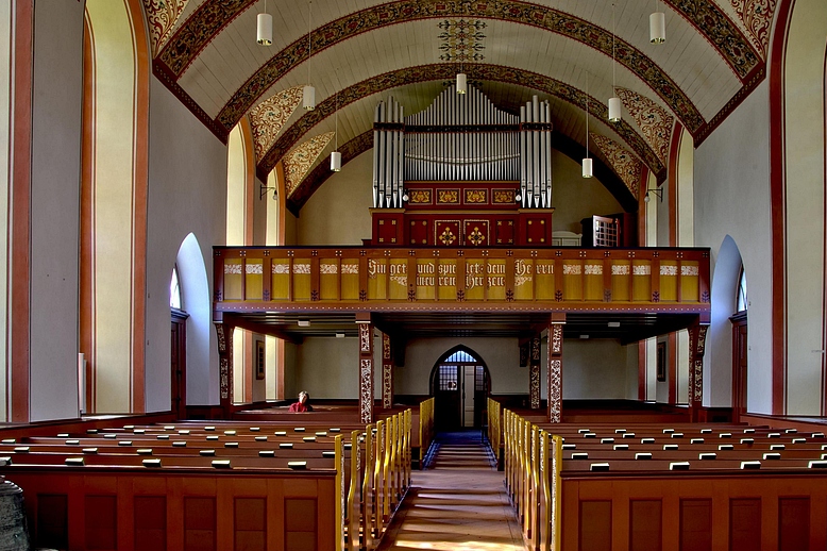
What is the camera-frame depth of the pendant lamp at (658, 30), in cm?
912.5
